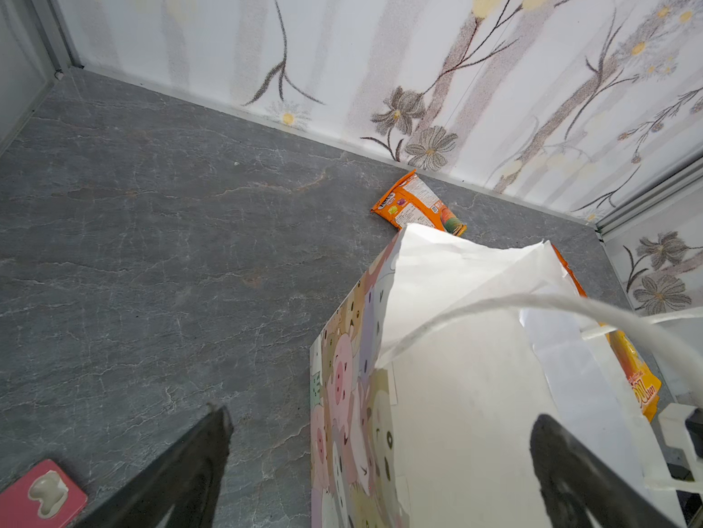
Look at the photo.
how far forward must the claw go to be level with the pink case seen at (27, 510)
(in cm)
6.6cm
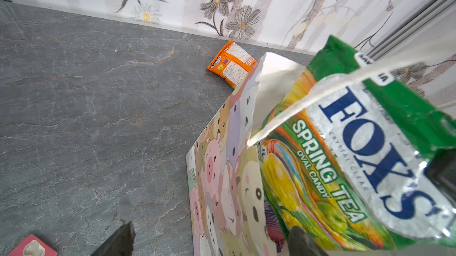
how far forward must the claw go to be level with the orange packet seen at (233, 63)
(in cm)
43.3cm
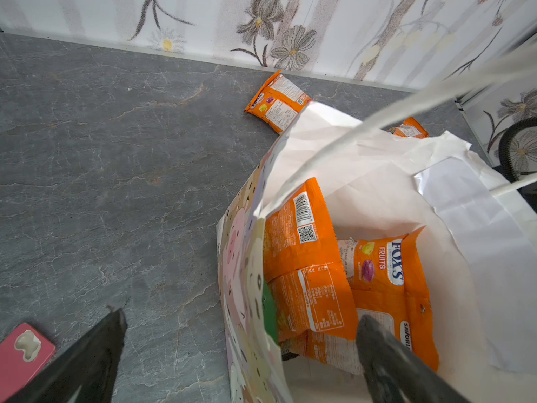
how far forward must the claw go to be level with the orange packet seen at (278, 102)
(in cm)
42.8cm
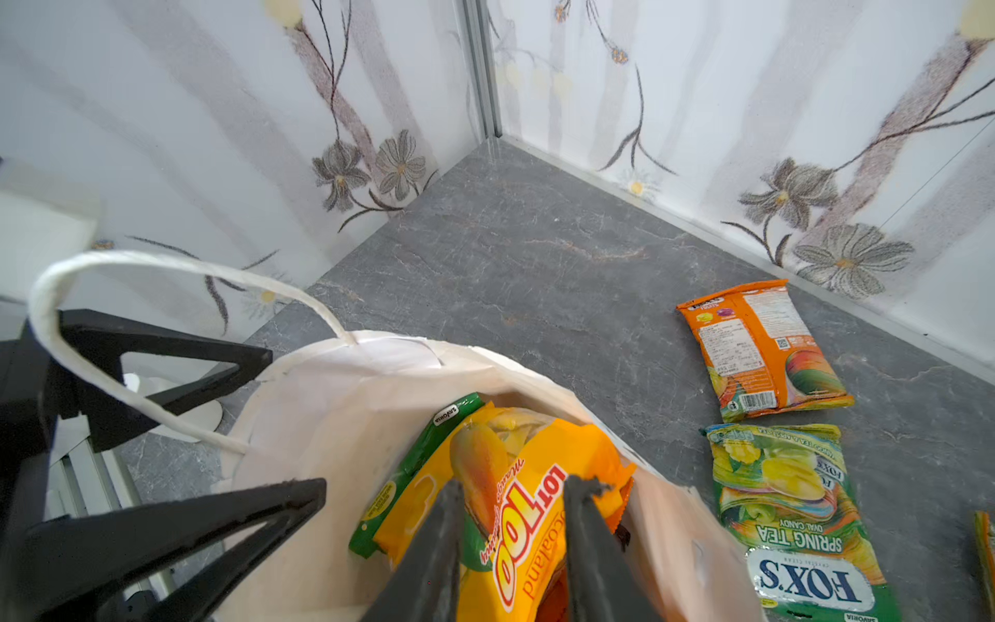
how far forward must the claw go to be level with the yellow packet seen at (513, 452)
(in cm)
9.7cm
